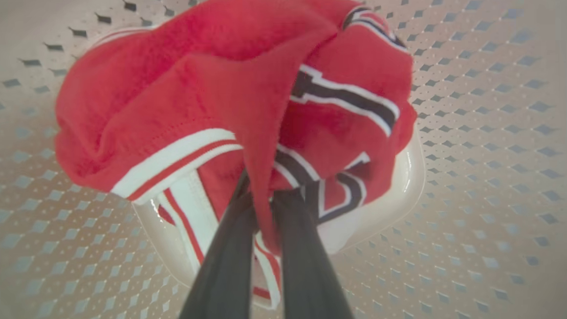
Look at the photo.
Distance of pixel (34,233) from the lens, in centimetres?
~11.9 cm
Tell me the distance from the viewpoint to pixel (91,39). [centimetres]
~11.3 cm
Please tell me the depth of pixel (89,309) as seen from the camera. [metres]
~0.136 m
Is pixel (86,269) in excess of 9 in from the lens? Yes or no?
no
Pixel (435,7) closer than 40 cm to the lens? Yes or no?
yes
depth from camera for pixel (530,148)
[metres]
~0.149 m
